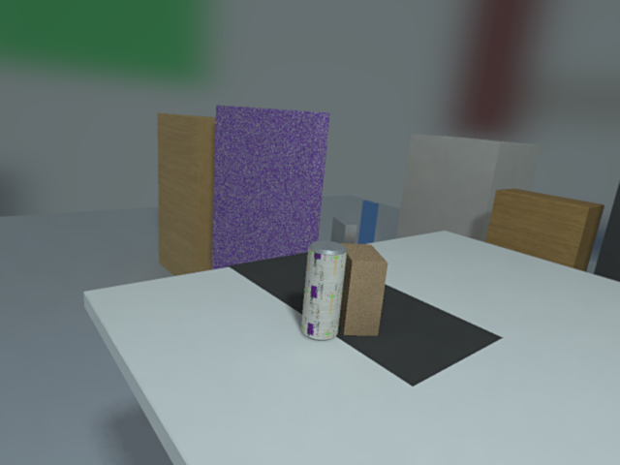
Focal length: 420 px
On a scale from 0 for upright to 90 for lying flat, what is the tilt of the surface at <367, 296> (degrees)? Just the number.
0
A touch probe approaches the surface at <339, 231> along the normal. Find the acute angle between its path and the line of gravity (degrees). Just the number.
90
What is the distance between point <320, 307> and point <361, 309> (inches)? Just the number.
3
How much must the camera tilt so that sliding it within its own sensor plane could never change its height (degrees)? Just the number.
75
